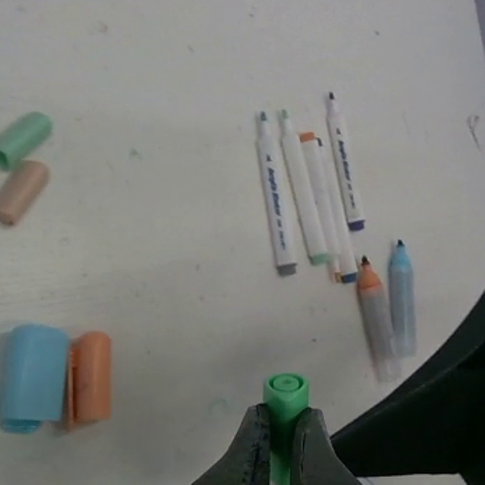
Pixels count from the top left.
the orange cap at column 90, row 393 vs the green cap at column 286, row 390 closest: The green cap.
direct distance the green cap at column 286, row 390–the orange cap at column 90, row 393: 13.8 centimetres.
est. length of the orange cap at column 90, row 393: 3.9 centimetres.
